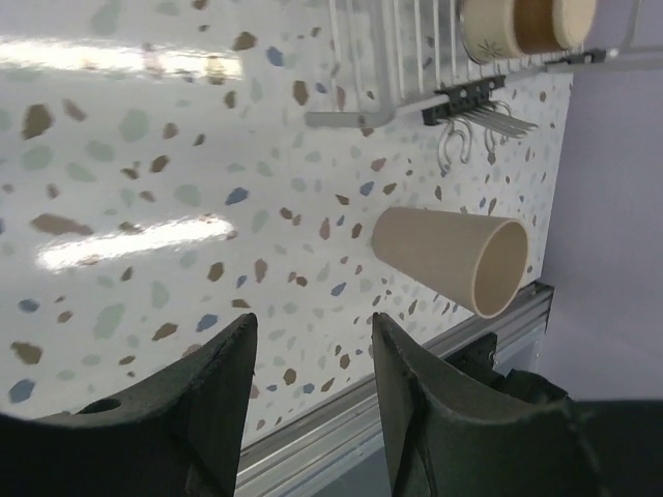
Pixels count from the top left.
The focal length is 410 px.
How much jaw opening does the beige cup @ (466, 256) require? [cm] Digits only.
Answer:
7.2
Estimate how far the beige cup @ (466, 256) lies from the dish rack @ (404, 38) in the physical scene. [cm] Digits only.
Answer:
21.2
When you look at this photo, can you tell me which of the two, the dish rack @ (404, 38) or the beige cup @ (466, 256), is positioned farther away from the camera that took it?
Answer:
dish rack
